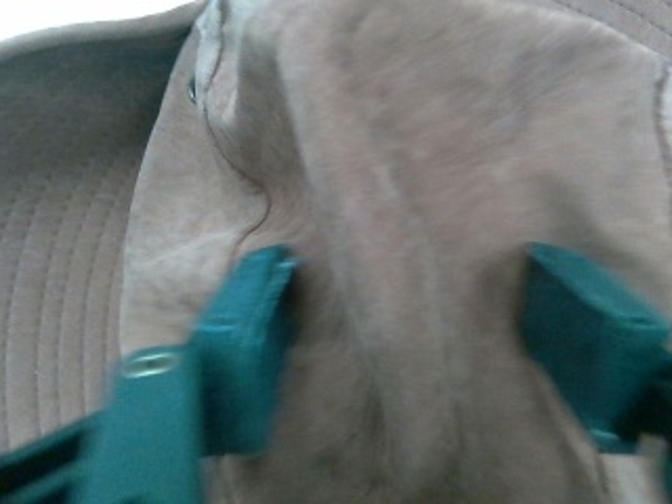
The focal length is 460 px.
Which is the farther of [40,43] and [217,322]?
[40,43]

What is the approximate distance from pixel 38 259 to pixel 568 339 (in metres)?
0.18

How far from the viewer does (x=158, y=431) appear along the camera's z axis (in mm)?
54

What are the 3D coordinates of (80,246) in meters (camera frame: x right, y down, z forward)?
(-0.099, -0.002, 0.182)

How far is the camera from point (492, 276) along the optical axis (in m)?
0.10

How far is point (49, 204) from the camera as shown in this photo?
0.18m

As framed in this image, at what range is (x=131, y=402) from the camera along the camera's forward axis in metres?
0.06

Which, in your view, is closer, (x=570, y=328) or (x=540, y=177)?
(x=570, y=328)

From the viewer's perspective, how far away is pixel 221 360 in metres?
0.07

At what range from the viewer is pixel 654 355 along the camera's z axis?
67 millimetres

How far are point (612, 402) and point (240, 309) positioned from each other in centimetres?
6.3

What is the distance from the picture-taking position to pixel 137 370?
0.213 feet

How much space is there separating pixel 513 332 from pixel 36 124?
169 millimetres

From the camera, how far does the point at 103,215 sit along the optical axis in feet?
0.60

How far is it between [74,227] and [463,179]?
153mm

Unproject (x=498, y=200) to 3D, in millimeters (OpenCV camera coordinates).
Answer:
(36, -11, 99)

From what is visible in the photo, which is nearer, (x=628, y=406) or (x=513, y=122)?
(x=628, y=406)
